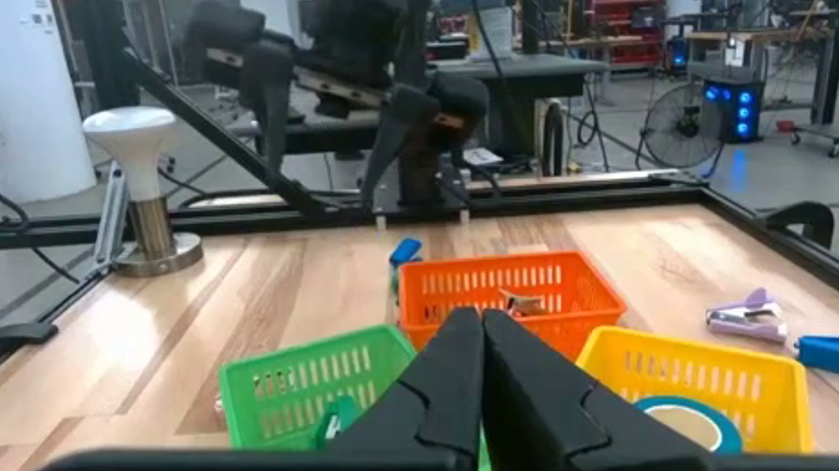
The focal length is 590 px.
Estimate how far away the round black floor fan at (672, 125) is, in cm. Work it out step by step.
True size ≈ 44.2 cm
Opposite edges: (646, 122), (720, 132)
Apparent size = √((720 - 646)² + (132 - 122)²) = 75 px
Depth = focal length · true size / apparent size = 590 · 44.2 / 75 = 347.7 cm
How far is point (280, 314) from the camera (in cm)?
53.8
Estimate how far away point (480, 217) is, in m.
0.765
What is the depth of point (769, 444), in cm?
30.9
